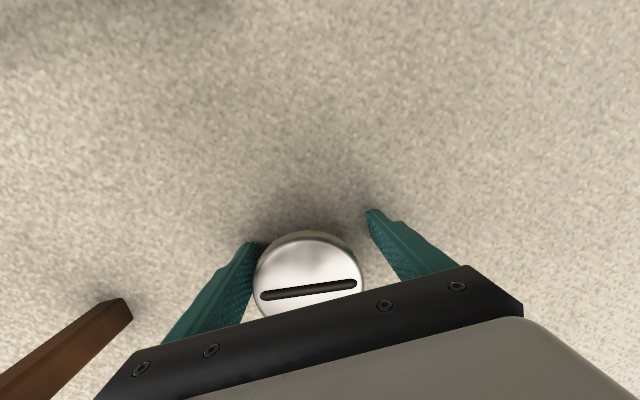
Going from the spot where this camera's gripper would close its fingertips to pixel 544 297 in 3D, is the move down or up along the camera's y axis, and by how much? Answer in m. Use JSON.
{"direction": "down", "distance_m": 0.057}

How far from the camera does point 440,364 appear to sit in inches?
1.71

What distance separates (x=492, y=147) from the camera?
0.567 ft

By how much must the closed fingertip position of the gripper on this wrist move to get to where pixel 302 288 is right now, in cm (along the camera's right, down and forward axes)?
(-0.6, 2.6, -3.6)

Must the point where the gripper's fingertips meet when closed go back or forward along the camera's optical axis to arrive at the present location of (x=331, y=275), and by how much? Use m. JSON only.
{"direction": "back", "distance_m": 0.036}

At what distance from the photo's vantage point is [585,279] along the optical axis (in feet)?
0.663

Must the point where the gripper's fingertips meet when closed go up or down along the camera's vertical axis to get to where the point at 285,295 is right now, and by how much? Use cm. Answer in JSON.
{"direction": "down", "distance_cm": 3.0}

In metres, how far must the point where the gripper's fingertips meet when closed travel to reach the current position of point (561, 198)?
0.206

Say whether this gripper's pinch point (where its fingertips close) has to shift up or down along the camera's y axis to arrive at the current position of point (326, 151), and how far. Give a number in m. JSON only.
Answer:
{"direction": "up", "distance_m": 0.068}

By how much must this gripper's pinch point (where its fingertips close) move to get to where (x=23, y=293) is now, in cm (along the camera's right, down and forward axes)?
(-23.6, 4.4, 0.1)

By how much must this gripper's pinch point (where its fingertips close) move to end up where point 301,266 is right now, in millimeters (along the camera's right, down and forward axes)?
(-6, 11, -38)

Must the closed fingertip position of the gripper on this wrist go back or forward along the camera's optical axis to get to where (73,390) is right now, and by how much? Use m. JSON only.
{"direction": "forward", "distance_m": 0.023}

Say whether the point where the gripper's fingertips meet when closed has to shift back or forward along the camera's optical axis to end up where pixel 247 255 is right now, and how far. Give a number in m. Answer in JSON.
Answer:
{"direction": "back", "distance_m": 0.022}

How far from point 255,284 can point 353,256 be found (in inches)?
2.60

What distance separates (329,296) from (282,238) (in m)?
0.050

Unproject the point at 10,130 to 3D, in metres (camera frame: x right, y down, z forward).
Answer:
(-0.216, -0.048, 0.157)

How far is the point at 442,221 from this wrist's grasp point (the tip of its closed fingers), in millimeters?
107

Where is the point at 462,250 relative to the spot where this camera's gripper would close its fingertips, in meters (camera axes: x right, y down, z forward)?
(0.127, 0.011, 0.008)

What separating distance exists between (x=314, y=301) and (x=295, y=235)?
0.047 metres

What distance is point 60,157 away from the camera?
0.531 ft
